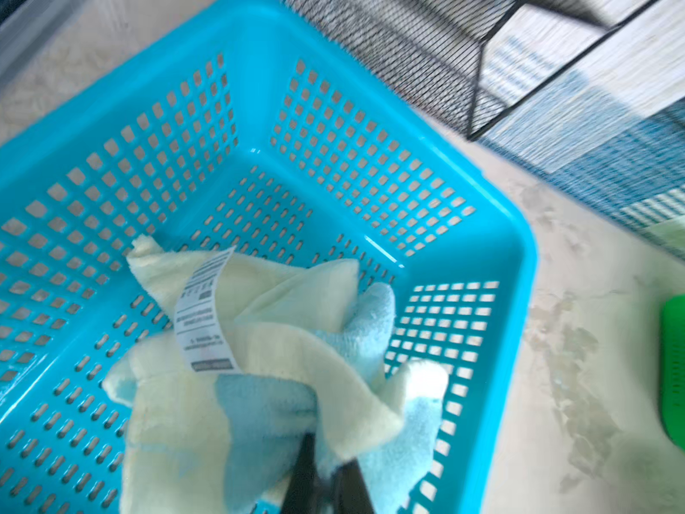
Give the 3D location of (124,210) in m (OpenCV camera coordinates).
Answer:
(-0.133, -0.026, 0.167)

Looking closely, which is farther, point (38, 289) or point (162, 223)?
point (162, 223)

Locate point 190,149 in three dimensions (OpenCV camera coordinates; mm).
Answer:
(-111, -73, 202)

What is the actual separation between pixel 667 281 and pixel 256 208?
0.62 metres

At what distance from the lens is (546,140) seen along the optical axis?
1.315 feet

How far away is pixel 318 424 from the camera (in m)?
0.08

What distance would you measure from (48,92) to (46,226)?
0.16m

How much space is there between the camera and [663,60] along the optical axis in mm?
299

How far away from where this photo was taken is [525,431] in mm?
300

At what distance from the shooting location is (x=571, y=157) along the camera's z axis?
0.42m

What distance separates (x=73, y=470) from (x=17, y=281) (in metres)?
0.12

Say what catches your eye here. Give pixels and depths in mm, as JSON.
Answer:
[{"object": "blue perforated plastic basket", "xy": [511, 276], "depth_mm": 203}]

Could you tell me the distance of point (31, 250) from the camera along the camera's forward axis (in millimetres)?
130

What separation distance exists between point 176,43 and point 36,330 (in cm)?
16.8

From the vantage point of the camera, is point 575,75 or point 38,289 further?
point 575,75

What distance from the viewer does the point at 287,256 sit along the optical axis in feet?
0.81

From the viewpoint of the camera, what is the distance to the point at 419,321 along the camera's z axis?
0.25 meters

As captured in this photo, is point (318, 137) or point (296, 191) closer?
point (318, 137)
